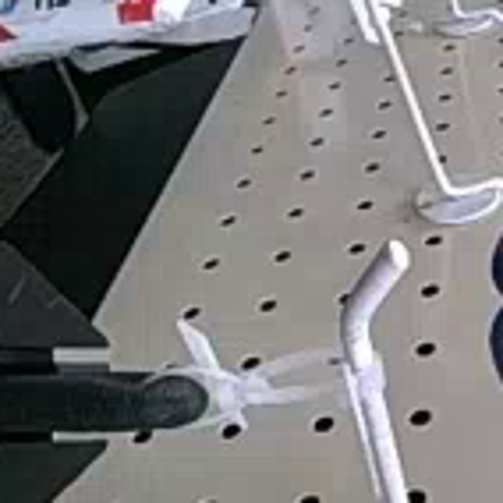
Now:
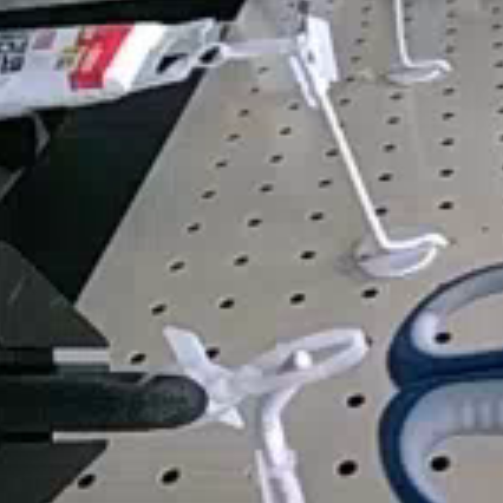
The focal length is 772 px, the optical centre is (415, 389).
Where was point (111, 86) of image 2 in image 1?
[162, 18]
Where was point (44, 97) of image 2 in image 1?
[92, 32]
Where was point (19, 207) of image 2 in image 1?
[60, 185]
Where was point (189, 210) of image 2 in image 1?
[238, 166]
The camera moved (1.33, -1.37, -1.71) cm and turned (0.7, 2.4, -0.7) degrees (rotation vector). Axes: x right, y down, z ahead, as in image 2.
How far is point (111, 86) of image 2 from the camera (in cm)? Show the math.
Same point in image 1: (162, 18)
Lens distortion: small
Without the rotation = (162, 18) rotated by (-0.7, -2.4, 0.7) degrees = (132, 21)
Shift in y = 21 − 86 = -65 px
Pixels from centre = 21 − 389 = -368 px
Depth = (focal length × move down − pixels from centre × move ahead) ÷ shift = (772 × (-1.37) − (-368) × (-1.71)) ÷ (-65) = (-1057.64 − 629.28) ÷ (-65) = -1686.92 ÷ (-65) = 26.0 cm
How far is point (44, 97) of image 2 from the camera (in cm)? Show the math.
Same point in image 1: (92, 32)
Lens distortion: small
Without the rotation = (92, 32) rotated by (-0.7, -2.4, 0.7) degrees = (60, 33)
Shift in y = 33 − 97 = -64 px
Pixels from centre = 33 − 389 = -356 px
Depth = (focal length × move down − pixels from centre × move ahead) ÷ shift = (772 × (-1.37) − (-356) × (-1.71)) ÷ (-64) = (-1057.64 − 608.76) ÷ (-64) = -1666.4 ÷ (-64) = 26.0 cm
